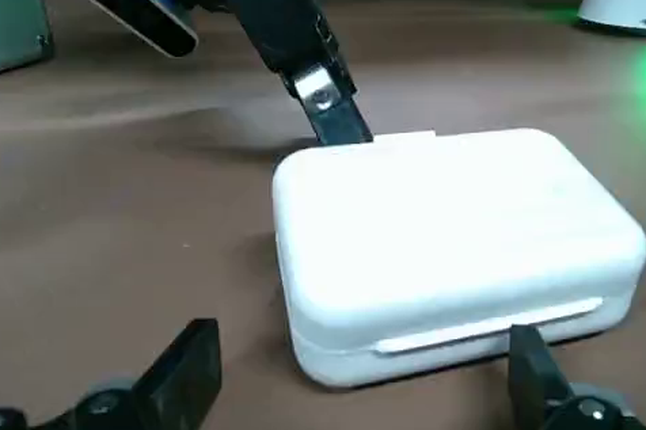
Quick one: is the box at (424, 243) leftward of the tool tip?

no

